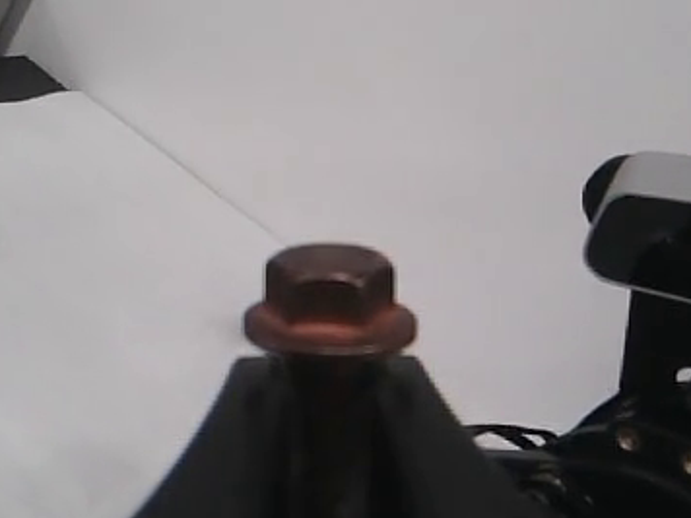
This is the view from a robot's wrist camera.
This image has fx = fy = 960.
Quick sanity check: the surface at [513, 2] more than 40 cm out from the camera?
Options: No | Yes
Yes
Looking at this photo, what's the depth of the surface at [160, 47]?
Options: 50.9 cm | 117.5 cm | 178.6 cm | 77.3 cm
77.3 cm
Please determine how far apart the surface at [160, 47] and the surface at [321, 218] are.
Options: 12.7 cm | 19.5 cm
19.5 cm
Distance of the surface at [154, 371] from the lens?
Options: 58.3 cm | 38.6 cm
58.3 cm
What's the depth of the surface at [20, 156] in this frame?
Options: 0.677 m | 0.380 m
0.677 m
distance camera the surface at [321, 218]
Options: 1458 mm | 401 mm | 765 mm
765 mm
